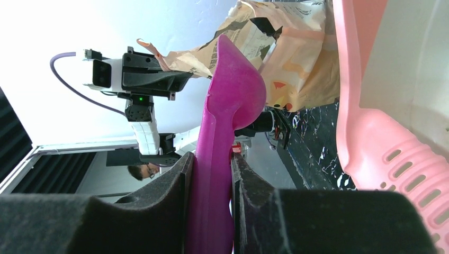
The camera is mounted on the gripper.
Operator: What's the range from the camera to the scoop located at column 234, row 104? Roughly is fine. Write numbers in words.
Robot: seventeen centimetres
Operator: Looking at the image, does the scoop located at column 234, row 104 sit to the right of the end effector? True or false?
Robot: true
